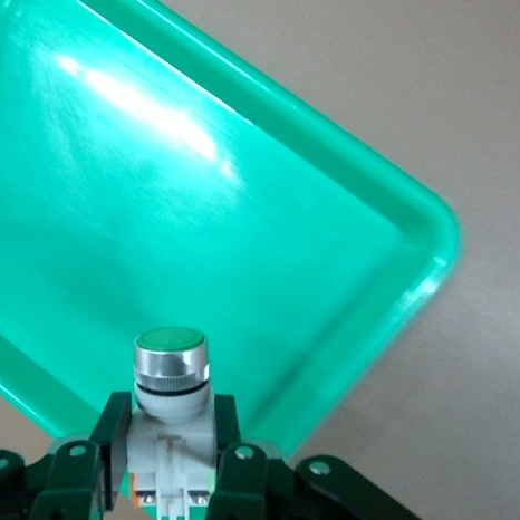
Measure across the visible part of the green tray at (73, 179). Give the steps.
Actual size ≈ 25.0 cm
Opposite edges: (3, 396), (239, 58)
Size in pixels = √((239 − 3)² + (396 − 58)²) = 412 px
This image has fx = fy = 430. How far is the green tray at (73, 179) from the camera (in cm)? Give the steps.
Depth = focal length × actual size / size in pixels = 430 × 25.0 / 412 = 26.1 cm
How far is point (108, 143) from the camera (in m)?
0.270
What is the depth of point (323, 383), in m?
0.248
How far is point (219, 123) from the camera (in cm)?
25.7
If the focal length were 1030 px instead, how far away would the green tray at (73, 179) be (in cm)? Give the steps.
Depth = focal length × actual size / size in pixels = 1030 × 25.0 / 412 = 62.5 cm
